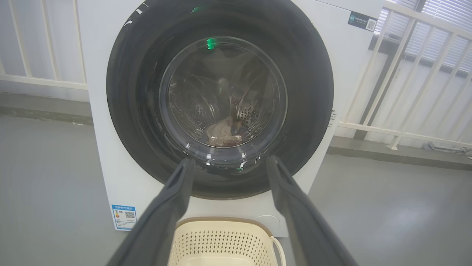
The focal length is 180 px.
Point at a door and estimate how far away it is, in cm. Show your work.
Pixel: (306, 92)
Endpoints: (107, 99), (332, 99)
Apparent span = 332 − 107 = 225 px
Real span ≈ 44.6 cm
Depth = focal length × real span ÷ apparent span = 180 × 44.6 ÷ 225 = 35.7 cm
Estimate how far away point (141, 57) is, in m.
0.326
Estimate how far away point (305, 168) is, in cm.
48.6
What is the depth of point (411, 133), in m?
1.326
